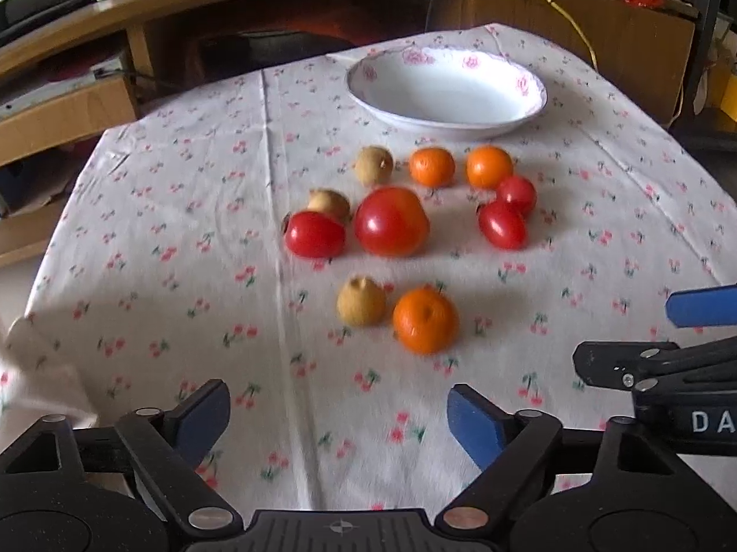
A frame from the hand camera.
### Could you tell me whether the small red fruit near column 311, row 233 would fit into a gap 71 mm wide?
yes

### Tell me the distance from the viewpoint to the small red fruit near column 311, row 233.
~245 mm

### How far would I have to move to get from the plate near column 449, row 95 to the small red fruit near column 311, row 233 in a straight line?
~238 mm

